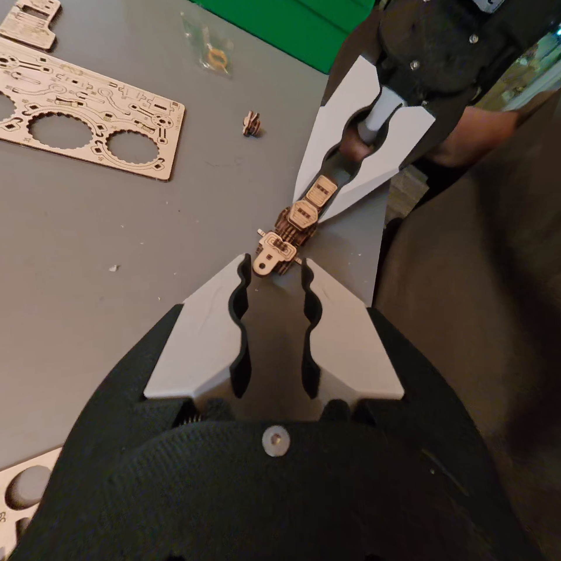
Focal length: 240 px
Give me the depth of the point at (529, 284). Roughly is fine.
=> I'd say 6 inches.
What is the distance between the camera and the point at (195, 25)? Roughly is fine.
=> About 9 inches from the camera.
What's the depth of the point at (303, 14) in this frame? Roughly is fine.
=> Somewhere near 11 inches.
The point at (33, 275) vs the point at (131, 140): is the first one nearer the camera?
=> yes
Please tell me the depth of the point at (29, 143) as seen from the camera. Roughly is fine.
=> It's roughly 6 inches from the lens.
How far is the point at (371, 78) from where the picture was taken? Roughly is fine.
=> Estimated at 6 inches.
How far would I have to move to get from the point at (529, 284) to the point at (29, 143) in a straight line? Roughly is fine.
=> It's about 13 inches.
